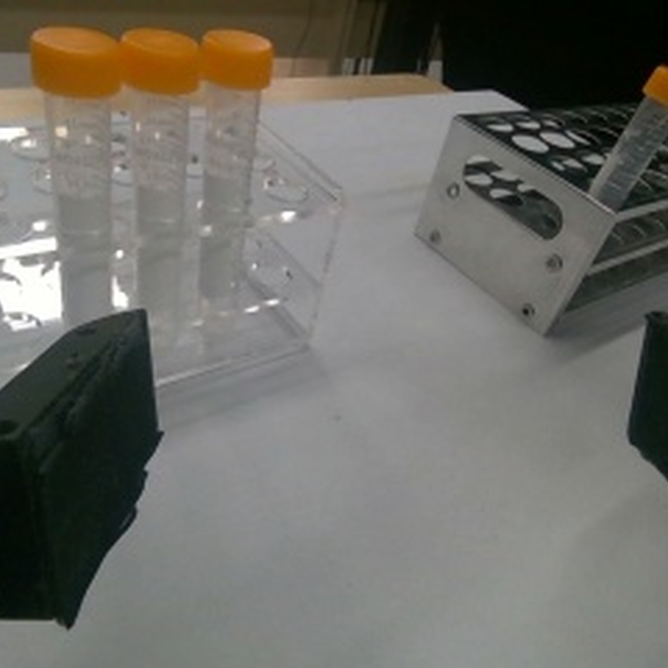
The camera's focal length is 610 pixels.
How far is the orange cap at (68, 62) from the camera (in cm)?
14.2
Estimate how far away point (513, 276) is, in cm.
30.9
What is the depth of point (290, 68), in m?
1.73
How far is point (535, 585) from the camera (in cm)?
19.5
